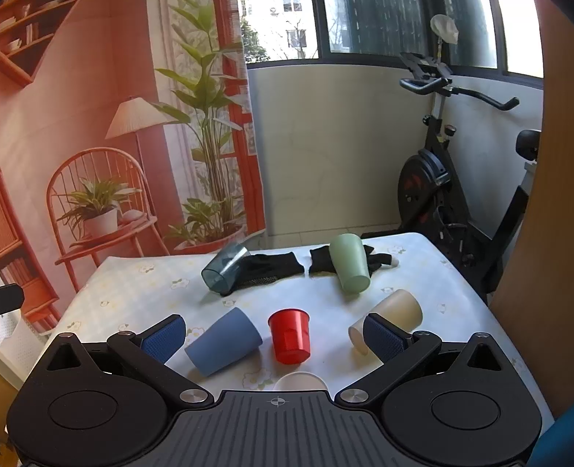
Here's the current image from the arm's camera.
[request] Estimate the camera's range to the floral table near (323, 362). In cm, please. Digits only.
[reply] 36.8
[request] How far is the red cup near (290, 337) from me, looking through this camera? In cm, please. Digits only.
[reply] 35.7
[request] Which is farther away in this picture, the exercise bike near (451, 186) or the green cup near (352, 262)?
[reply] exercise bike
